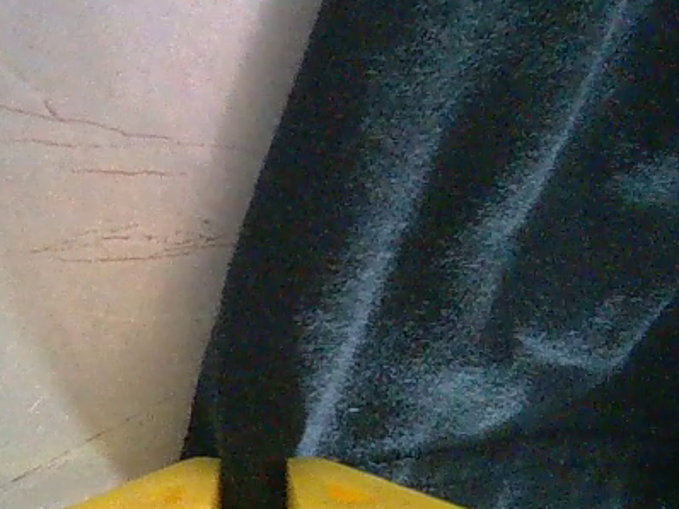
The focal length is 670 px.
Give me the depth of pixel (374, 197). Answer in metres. around 0.088 metres
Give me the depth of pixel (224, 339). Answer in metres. around 0.090 metres
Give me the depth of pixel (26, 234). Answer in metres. around 0.072 metres
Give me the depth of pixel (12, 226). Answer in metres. around 0.070 metres
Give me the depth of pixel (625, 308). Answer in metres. around 0.130 metres
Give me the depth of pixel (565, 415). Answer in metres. around 0.146 metres
